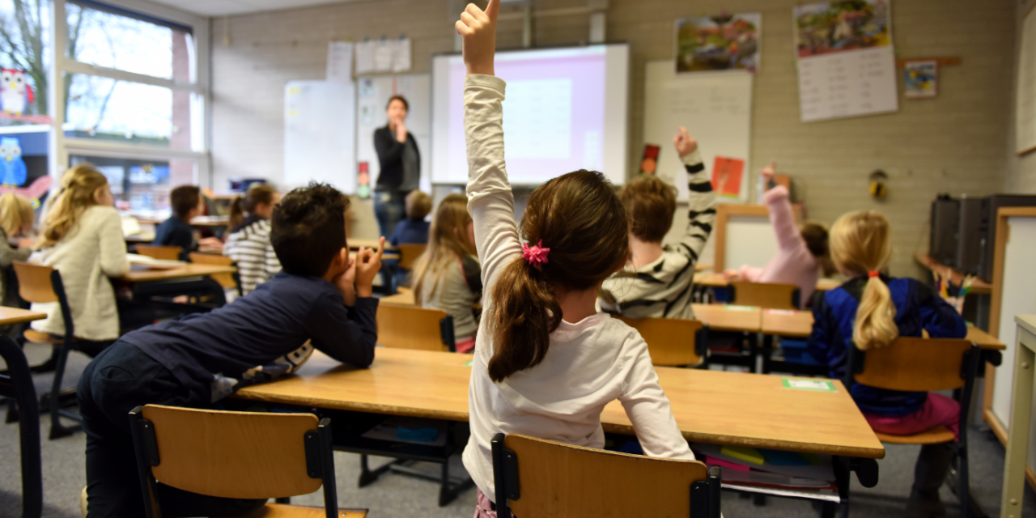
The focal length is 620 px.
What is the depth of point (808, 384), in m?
1.442
